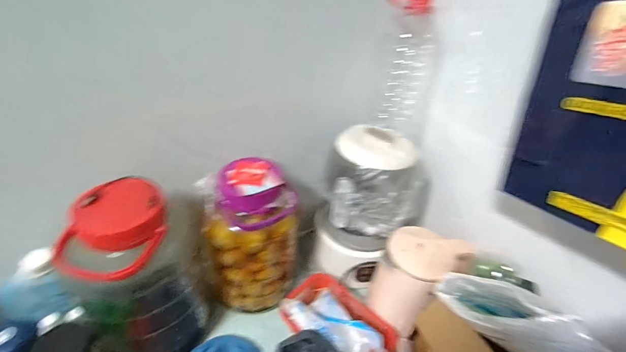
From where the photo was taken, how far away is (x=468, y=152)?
0.686 meters

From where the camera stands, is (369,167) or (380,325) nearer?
(369,167)

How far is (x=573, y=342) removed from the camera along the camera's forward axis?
425 mm

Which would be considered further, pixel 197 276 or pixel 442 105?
pixel 442 105

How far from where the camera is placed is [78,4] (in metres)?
0.476

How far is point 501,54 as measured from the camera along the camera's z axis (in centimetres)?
59.2

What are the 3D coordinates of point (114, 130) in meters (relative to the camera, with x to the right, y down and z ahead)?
(-0.645, -0.146, 1.050)

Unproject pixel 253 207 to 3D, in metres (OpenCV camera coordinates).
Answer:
(-0.107, 0.056, 0.583)

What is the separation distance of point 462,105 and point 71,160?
102.2 centimetres

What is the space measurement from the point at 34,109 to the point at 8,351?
492mm

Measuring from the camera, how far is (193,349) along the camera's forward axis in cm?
66.3

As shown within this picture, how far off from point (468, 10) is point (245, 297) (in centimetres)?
72.3

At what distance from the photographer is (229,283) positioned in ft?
2.171

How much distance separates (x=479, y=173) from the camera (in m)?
0.677

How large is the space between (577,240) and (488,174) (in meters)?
0.183

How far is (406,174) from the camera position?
617mm

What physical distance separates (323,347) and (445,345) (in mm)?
207

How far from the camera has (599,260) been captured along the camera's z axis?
21.05 inches

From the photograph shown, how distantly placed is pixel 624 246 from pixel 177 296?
2.075 ft

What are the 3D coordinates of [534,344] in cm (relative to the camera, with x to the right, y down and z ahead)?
(30.6, 23.2, 44.7)

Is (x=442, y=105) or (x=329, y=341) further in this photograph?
(x=442, y=105)
